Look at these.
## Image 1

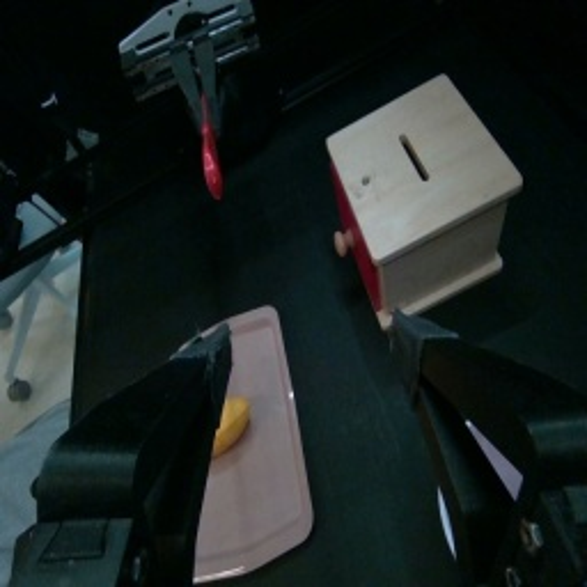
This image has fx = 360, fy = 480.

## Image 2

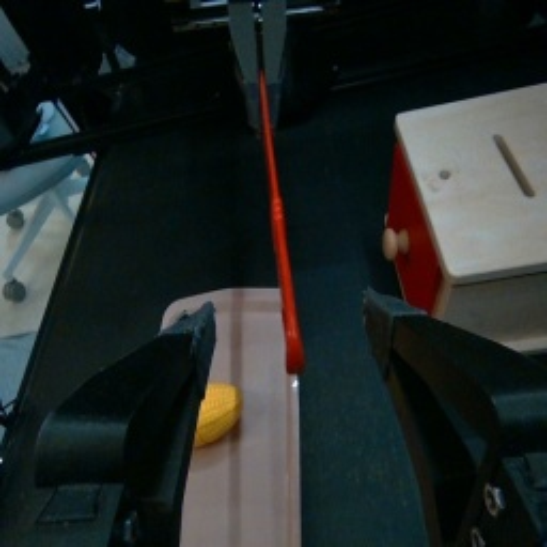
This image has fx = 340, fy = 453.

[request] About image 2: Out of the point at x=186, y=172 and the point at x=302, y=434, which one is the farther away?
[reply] The point at x=186, y=172.
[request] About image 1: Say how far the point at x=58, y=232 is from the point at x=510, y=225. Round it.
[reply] 74 cm.
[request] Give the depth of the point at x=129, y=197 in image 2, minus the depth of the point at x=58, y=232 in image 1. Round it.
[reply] -13 cm.
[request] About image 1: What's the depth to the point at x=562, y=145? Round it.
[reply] 48 cm.
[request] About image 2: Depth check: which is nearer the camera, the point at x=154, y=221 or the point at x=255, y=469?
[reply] The point at x=255, y=469.
